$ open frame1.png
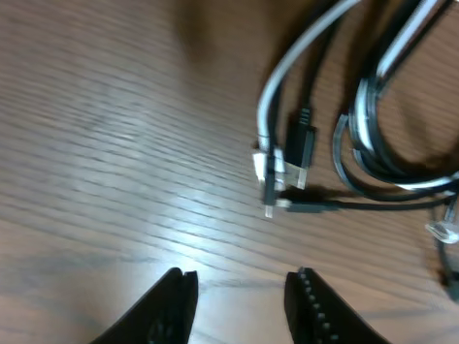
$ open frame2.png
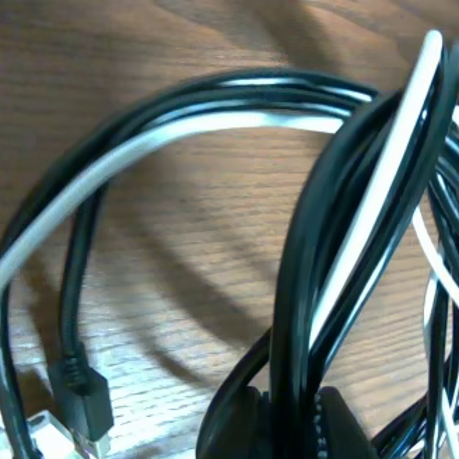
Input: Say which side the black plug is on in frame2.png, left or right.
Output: Left.
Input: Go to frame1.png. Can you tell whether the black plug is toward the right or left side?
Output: Right.
